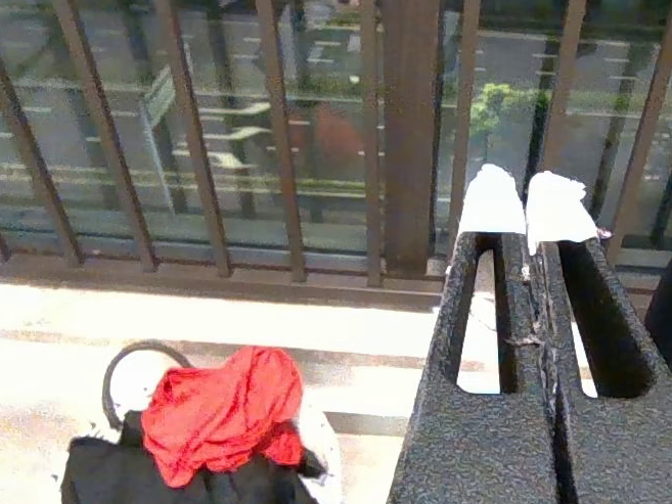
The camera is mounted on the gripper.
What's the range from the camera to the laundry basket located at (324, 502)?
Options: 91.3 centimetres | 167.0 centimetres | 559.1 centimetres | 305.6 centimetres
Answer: 91.3 centimetres
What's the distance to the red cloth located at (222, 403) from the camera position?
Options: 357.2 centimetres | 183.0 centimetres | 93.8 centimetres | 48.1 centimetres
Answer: 93.8 centimetres
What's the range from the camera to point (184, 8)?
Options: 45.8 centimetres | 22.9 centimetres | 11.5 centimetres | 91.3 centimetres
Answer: 91.3 centimetres
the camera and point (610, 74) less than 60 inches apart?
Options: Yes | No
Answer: Yes
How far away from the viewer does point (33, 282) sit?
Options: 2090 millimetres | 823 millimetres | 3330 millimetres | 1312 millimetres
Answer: 1312 millimetres
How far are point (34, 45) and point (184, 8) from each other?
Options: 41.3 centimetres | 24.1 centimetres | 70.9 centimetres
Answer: 24.1 centimetres
